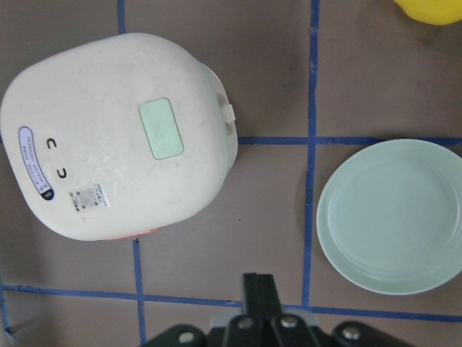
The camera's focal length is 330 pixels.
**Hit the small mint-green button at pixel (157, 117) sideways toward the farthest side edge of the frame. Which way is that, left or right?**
right

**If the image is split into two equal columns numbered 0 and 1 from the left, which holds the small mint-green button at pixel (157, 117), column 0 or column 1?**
column 0

